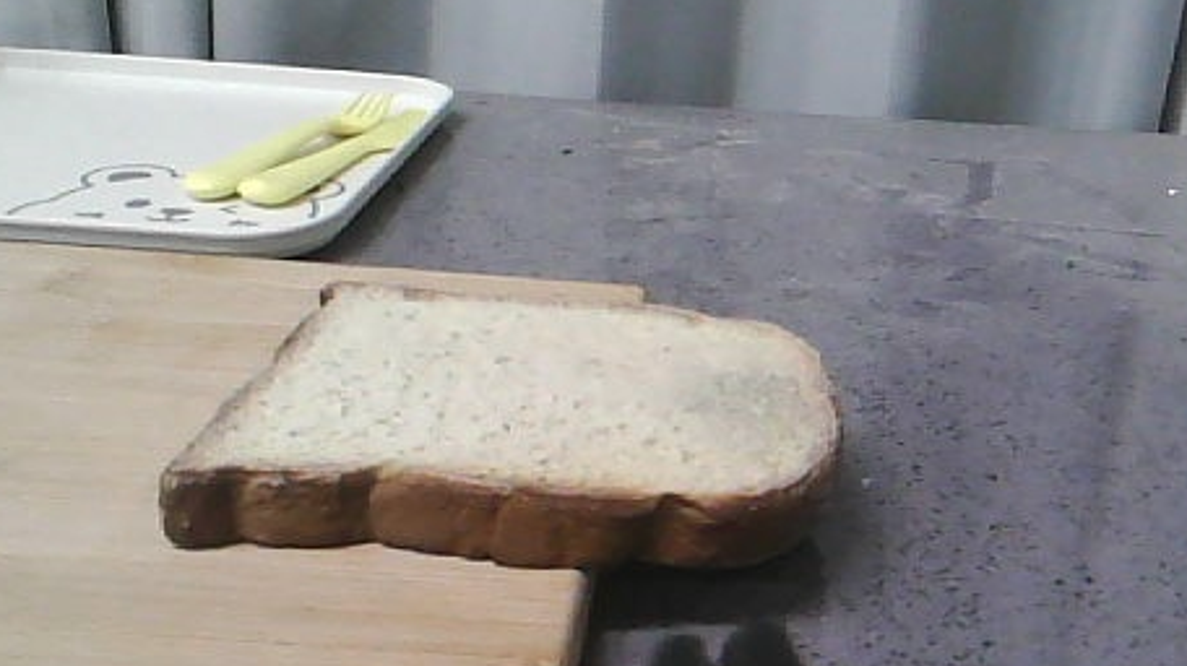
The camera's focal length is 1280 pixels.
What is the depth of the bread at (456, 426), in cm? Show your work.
True size ≈ 13.7 cm
Edge pixels: (216, 412), (840, 449)
Size in pixels = sqrt((840 - 216)^2 + (449 - 412)^2) = 625 px
Depth = focal length * true size / size in pixels = 1280 * 13.7 / 625 = 28.1 cm
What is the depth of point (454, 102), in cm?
69.8
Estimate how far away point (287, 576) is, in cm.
25.5
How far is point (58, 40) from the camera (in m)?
0.723
